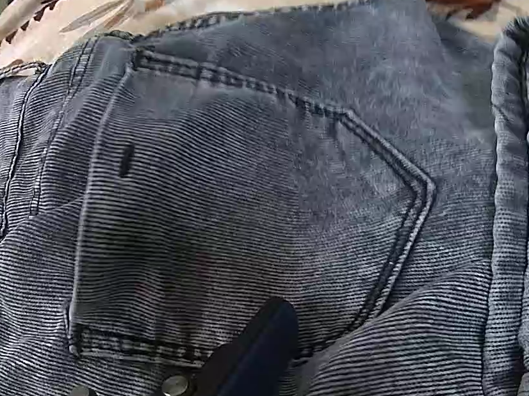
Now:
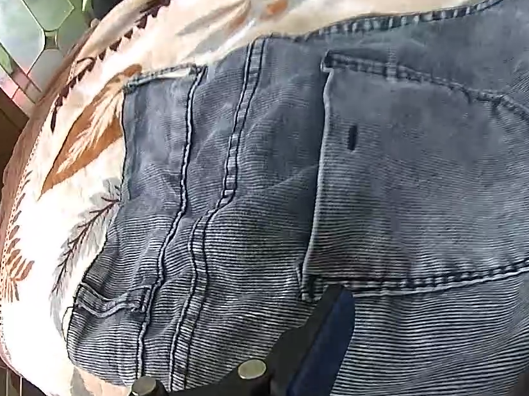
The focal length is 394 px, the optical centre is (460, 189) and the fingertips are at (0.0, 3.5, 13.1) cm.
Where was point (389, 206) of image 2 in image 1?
[167, 253]
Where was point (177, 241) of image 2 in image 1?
out of view
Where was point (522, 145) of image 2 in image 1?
[355, 176]
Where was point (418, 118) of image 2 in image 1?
[222, 135]
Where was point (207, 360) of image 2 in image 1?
out of view
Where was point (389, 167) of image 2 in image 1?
[171, 202]
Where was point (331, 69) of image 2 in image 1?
[134, 69]
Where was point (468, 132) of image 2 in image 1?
[288, 156]
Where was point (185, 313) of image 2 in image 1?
out of view
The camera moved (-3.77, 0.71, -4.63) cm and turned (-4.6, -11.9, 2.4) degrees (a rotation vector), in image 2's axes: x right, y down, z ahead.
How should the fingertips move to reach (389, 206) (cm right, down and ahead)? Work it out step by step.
In image 1: (167, 253)
Lens distortion: too large to triangulate
Depth ~ 15.3 cm
Right of the camera = (x - centre x) * depth / focal length = (389 - 460) * 15.3 / 394 = -2.8 cm
Down from the camera = (y - centre y) * depth / focal length = (206 - 189) * 15.3 / 394 = 0.7 cm
Offset = (right, down, depth) - fingertips = (-2.8, 0.7, 15.3) - (0.0, 3.5, 13.1) = (-2.8, -2.8, 2.2) cm
Is that point where the fingertips would close? no
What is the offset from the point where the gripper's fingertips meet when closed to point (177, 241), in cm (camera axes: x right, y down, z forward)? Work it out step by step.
In image 1: out of view, so can't triangulate
Depth ~ 14.1 cm
Right of the camera ~ -12.6 cm
Down from the camera ~ 2.3 cm
Offset = (right, down, depth) - fingertips = (-12.6, 2.3, 14.1) - (0.0, 3.5, 13.1) = (-12.6, -1.2, 1.0) cm
Is that point where the fingertips would close? no
